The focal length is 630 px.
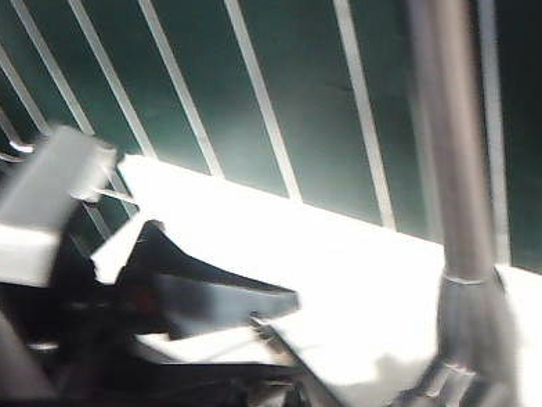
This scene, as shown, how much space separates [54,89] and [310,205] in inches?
10.52

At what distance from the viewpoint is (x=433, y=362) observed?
295 mm

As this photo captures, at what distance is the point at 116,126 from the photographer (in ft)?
1.78

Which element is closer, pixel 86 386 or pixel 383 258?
pixel 86 386

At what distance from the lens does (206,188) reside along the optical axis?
1.650 feet

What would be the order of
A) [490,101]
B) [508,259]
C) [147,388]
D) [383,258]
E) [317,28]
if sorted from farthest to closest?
[383,258] > [508,259] > [317,28] > [490,101] > [147,388]

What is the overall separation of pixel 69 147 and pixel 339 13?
0.15 metres

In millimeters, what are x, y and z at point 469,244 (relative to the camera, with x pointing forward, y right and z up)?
(238, 77, -16)

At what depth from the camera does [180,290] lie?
309 millimetres

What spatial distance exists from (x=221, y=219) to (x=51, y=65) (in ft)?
0.64

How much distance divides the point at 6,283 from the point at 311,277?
0.884ft

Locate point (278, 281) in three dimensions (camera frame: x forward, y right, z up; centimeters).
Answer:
(47.6, 0.6, -5.8)

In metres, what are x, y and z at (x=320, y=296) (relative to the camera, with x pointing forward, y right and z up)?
(0.456, 0.036, -0.067)

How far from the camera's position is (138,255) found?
12.32 inches

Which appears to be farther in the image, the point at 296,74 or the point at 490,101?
the point at 296,74

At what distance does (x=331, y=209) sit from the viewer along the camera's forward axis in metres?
0.43

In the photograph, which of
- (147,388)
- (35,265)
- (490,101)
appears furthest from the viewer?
(490,101)

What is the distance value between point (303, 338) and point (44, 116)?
34.3 centimetres

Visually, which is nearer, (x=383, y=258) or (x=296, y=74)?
(x=296, y=74)

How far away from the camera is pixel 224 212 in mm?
501

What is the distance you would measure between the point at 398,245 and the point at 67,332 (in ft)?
0.68

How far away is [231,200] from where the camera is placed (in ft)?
1.60

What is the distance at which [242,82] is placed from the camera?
40.0 centimetres
